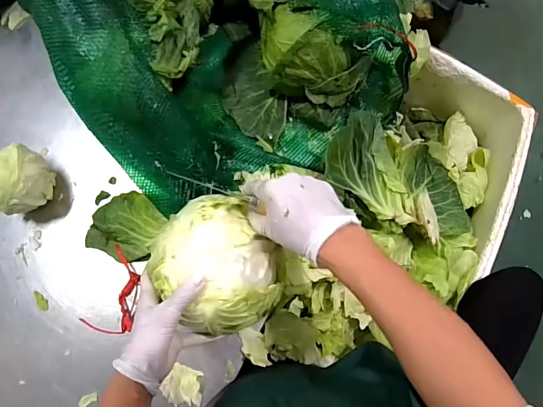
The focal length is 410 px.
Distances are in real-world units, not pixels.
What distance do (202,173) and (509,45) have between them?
2297 millimetres

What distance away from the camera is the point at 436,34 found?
1.346 meters

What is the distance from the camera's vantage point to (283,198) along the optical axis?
0.394m

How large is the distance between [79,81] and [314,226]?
1.148 ft

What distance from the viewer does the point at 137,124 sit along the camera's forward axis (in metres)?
0.492

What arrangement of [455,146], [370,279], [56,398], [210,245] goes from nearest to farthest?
[370,279], [210,245], [56,398], [455,146]

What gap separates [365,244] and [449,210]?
0.427 m

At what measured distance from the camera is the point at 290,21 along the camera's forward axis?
506 millimetres

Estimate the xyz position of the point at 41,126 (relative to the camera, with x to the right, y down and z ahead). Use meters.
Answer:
(-0.415, -0.154, 0.656)

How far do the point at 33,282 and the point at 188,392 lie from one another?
1.024ft

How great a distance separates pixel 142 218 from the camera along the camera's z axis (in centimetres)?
58.8

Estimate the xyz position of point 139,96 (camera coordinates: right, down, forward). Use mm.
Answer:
(-158, -135, 473)

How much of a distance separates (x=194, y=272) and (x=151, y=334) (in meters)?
0.080

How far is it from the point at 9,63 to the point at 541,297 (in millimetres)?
1087

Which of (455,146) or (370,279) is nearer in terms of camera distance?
(370,279)

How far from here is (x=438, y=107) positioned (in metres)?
0.893

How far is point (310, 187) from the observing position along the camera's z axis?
399mm

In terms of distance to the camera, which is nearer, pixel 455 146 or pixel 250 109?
pixel 250 109

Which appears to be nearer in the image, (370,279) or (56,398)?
(370,279)

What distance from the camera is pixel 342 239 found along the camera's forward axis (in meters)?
0.361

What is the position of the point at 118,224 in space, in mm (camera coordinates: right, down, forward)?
(-231, 28, 587)

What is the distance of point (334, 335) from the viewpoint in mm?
626

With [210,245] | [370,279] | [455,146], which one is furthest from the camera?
[455,146]
